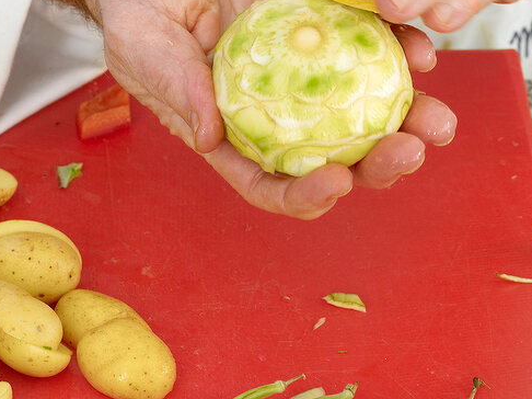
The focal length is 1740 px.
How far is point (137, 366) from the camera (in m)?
0.68
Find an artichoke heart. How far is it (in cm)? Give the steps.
Pixel: (310, 83)
Endpoints: (214, 79), (411, 86)
Size in the image = √((411 − 214)² + (86 − 79)²) = 197 px
Physical size ≈ 8.0 cm
Depth = focal length × physical size / size in the image = 1740 × 8.0 / 197 = 70.7 cm
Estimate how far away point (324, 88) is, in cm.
69.4
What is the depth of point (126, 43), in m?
0.74
